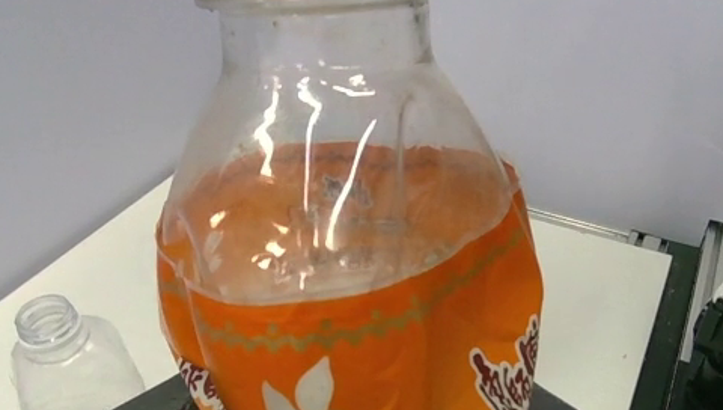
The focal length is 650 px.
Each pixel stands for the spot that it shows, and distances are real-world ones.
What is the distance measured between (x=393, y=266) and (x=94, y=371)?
434 mm

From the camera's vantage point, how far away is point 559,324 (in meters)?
0.712

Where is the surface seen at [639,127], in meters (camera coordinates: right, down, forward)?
(0.350, -0.097, 0.815)

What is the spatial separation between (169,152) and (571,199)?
1.944 feet

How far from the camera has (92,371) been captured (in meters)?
0.445

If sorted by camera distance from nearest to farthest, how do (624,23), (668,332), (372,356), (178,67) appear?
(372,356)
(668,332)
(624,23)
(178,67)

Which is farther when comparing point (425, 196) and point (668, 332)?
point (668, 332)

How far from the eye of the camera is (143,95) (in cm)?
92.4

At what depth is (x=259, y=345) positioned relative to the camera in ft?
0.230

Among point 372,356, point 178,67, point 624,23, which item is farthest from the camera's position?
point 178,67

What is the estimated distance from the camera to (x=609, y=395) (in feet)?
2.058

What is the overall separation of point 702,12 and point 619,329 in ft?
1.178

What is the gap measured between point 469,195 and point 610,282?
2.460ft

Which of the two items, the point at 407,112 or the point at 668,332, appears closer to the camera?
the point at 407,112

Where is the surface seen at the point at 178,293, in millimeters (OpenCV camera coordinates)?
(-22, 11, 78)

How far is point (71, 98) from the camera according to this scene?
81.8cm

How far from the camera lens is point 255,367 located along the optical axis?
0.232 feet

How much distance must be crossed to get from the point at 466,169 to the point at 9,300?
83.0 centimetres

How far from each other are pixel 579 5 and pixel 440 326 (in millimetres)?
791

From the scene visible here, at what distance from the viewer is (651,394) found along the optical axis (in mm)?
627

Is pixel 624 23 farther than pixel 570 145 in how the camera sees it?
No

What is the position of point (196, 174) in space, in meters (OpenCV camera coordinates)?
(-0.020, -0.004, 0.082)

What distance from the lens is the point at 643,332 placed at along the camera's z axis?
697 mm
